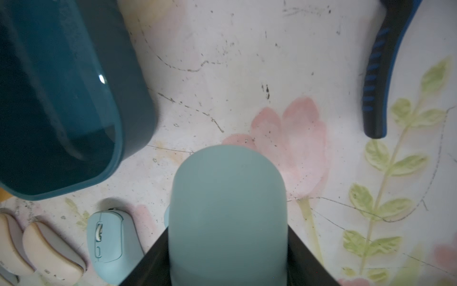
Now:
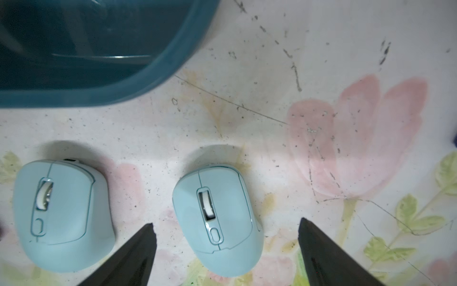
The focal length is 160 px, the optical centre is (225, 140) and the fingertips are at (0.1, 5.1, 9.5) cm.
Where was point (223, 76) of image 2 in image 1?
[175, 138]
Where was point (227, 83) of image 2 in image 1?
[179, 141]
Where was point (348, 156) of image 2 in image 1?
[280, 165]
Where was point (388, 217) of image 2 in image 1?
[348, 208]
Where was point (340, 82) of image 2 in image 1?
[246, 118]
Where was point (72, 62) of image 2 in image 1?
[99, 156]
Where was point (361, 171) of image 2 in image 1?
[298, 174]
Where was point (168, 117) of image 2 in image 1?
[154, 170]
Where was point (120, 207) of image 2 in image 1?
[143, 235]
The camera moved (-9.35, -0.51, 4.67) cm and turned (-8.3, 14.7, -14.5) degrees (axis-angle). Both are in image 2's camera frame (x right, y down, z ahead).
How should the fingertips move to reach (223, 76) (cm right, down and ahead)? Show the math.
Match in image 1: (175, 138)
Lens distortion: small
Corrected for the turn = (175, 138) rotated by (8.3, -14.7, 14.5) degrees = (129, 93)
Parallax in x = 129 - 223 = -94 px
Pixels from centre = 129 - 225 = -96 px
Depth = (focal length · move right - pixels from centre · move ahead) / parallax = (160 · (-9.35) - (-96) · 4.67) / (-94) = (-1496 - (-448.32)) / (-94) = -1047.68 / (-94) = 11.1 cm
Right of the camera ≈ -0.2 cm
Down from the camera ≈ -4.1 cm
From the fingertips = (right, down, depth) - fingertips = (-0.2, -4.1, 11.1) - (0.1, 5.1, 9.5) = (-0.3, -9.2, 1.6) cm
Would the fingertips close on that exact spot? no
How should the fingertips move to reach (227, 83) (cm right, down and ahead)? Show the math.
Match in image 1: (179, 141)
Lens distortion: small
Corrected for the turn = (179, 141) rotated by (8.3, -14.7, 14.5) degrees = (134, 98)
Parallax in x = 134 - 227 = -93 px
Pixels from centre = 134 - 225 = -91 px
Depth = (focal length · move right - pixels from centre · move ahead) / parallax = (160 · (-9.35) - (-91) · 4.67) / (-93) = (-1496 - (-424.97)) / (-93) = -1071.03 / (-93) = 11.5 cm
Right of the camera ≈ 0.1 cm
Down from the camera ≈ -3.8 cm
From the fingertips = (right, down, depth) - fingertips = (0.1, -3.8, 11.5) - (0.1, 5.1, 9.5) = (0.0, -8.9, 2.0) cm
Would the fingertips close on that exact spot? no
